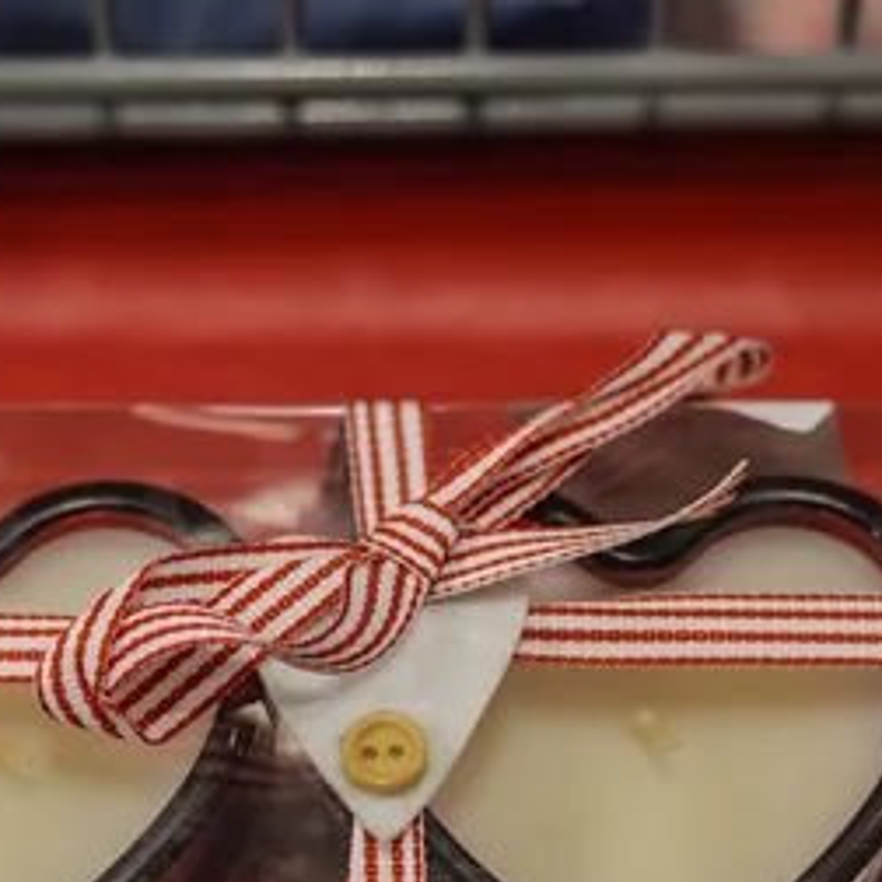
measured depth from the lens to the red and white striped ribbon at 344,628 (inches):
17
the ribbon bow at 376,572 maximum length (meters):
0.09
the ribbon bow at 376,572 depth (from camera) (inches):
17
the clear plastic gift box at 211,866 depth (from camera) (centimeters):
43
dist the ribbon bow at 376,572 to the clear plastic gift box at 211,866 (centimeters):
4
